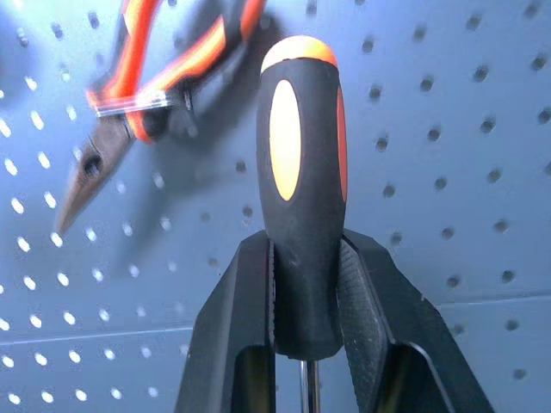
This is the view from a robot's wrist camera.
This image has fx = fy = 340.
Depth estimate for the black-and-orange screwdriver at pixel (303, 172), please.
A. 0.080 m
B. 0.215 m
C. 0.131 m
A

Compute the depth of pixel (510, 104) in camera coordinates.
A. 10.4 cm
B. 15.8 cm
B

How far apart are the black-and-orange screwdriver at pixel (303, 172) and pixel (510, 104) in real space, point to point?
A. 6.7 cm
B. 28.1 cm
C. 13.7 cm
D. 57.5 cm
C

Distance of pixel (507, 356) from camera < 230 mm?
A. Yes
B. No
A

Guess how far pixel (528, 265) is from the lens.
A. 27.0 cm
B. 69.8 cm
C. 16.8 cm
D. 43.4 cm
C

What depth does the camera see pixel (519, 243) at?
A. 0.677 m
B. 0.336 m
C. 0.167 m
C

